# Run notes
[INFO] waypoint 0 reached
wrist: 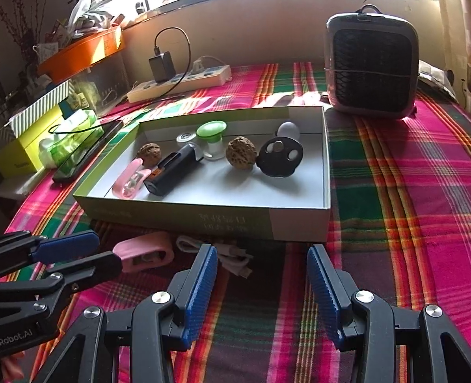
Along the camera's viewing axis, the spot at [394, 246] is 0.14 m out.
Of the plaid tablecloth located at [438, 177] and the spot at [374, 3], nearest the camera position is the plaid tablecloth located at [438, 177].
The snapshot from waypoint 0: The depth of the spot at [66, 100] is 0.57 m.
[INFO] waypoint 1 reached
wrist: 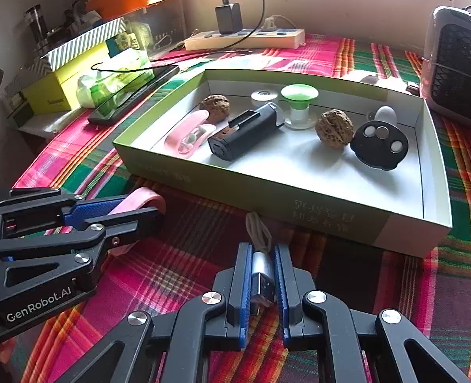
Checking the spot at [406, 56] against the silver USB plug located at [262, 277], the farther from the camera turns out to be the spot at [406, 56].
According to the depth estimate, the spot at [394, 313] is 0.06 m from the camera.
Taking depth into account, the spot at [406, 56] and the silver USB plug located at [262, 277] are 0.50 m apart.
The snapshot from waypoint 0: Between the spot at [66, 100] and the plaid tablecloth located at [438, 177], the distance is 0.85 m.
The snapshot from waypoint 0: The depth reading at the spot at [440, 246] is 0.13 m.
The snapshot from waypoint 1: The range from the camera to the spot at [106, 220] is 0.12 m.
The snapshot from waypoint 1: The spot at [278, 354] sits 0.10 m from the camera.
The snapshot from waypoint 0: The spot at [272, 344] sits 0.12 m from the camera.
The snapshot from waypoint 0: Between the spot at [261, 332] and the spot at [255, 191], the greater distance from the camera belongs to the spot at [255, 191].
